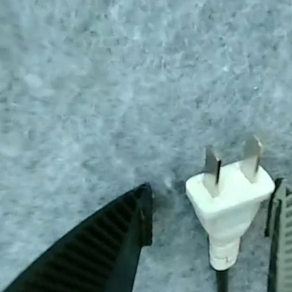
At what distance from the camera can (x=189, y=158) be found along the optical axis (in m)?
0.114

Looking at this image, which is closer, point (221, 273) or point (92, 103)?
point (92, 103)

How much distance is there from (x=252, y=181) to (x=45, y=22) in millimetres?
70

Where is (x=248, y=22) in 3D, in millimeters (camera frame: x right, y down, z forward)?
(25, -30, 94)

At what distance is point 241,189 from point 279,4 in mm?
51

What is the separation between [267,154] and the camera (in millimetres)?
118

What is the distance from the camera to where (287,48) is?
99mm

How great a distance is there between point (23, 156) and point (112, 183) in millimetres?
25

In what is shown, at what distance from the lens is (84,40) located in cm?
9.0

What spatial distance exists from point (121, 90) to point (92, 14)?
0.020 metres

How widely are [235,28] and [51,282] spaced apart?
0.238 feet

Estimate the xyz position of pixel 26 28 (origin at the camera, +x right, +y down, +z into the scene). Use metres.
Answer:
(-0.026, -0.025, 0.087)

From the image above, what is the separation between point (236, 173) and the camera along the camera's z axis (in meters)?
0.115

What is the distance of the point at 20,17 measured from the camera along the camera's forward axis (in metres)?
0.086

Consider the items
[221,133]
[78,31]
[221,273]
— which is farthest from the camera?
[221,273]

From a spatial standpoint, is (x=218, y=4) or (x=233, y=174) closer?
(x=218, y=4)

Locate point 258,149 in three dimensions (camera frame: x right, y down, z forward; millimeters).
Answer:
(32, 1, 111)

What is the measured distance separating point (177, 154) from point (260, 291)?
0.079m

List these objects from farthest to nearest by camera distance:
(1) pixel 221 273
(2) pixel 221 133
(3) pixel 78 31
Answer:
(1) pixel 221 273, (2) pixel 221 133, (3) pixel 78 31

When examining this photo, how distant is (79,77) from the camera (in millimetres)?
95

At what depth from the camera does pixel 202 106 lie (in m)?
0.105

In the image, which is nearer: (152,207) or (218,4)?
(218,4)

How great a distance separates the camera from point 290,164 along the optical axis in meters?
0.121
